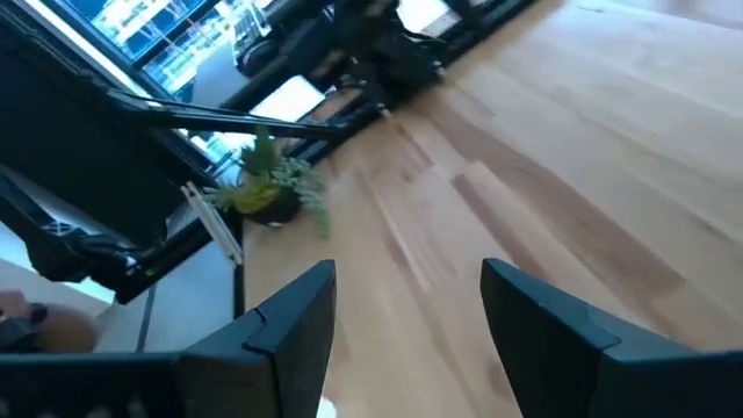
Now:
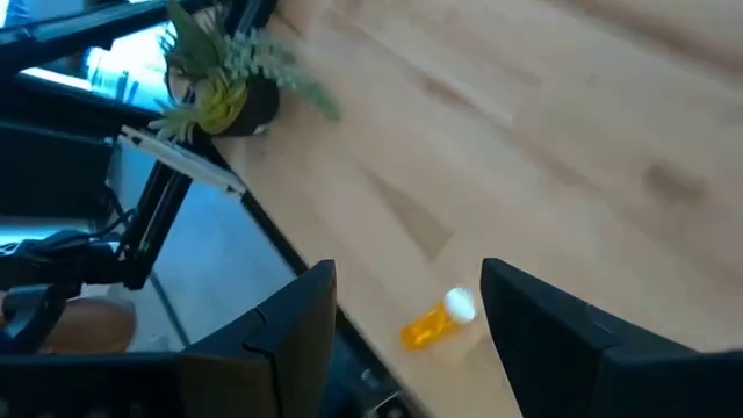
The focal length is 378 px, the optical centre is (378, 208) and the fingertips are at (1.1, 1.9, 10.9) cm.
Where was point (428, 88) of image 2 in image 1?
[390, 248]
